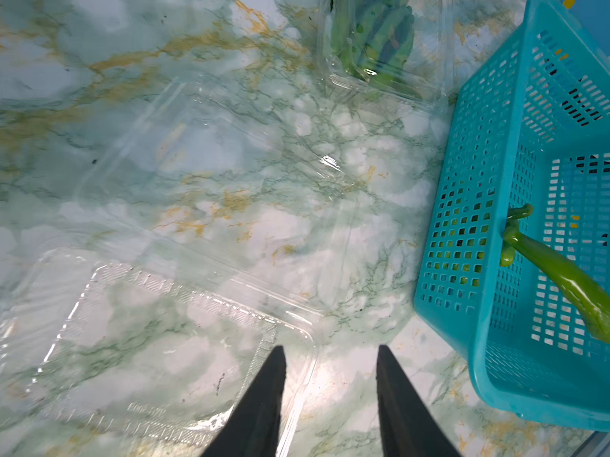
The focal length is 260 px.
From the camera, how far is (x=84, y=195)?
0.188m

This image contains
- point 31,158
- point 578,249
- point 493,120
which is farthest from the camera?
point 578,249

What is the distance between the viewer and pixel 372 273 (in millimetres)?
261

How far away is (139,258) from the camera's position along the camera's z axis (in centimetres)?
19.7

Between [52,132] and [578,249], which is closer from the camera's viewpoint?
[52,132]

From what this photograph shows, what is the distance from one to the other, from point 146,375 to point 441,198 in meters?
0.305

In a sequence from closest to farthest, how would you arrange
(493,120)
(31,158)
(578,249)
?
(31,158) < (493,120) < (578,249)

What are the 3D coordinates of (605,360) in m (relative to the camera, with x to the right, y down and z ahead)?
(0.333, 0.138, 0.263)

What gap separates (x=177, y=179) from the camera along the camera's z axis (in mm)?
206

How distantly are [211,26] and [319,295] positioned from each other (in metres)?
0.238

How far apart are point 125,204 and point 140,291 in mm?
60

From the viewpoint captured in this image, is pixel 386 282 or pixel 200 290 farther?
pixel 386 282

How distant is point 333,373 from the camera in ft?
0.800

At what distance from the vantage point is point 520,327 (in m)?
0.330

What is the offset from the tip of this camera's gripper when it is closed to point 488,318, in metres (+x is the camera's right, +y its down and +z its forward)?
(0.120, 0.014, 0.075)

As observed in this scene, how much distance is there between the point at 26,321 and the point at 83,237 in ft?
0.179

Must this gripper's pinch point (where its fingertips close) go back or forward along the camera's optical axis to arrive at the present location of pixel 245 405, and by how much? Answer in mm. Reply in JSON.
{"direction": "back", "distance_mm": 27}

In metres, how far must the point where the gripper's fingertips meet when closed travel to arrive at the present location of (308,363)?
0.155

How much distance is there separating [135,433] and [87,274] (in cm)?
10.9

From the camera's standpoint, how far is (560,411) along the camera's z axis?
0.195 meters

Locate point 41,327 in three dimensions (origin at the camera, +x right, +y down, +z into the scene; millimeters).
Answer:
(-166, 58, 181)

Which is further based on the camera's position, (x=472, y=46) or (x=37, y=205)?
(x=472, y=46)

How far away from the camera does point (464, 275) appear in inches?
8.13

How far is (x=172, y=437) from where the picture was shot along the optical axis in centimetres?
20.3

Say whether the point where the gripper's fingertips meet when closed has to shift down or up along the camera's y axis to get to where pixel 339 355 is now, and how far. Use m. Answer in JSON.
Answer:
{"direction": "down", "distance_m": 0.067}

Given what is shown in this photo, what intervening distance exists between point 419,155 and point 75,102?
12.18 inches

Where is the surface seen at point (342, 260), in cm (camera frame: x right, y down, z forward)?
(3.8, 2.9, 25.0)
